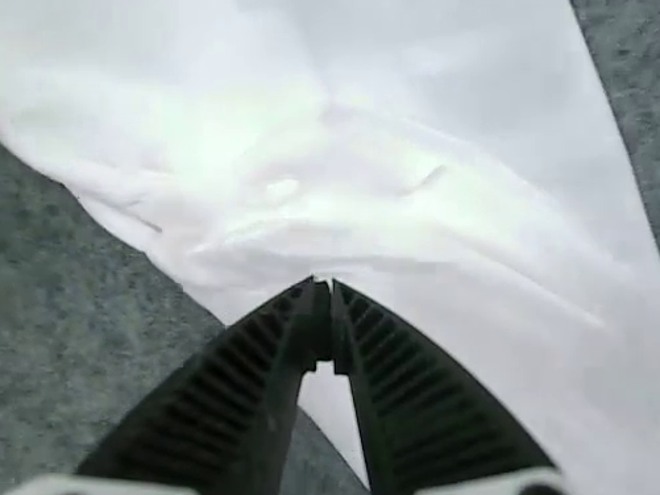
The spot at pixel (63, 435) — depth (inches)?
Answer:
8.4 in
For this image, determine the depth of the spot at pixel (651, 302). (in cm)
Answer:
18.6 cm
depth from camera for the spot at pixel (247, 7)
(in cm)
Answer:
15.3 cm
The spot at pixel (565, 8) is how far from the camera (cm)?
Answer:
15.3 cm
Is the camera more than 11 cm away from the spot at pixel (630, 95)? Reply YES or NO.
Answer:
YES
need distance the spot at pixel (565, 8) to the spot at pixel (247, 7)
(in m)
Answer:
0.083 m
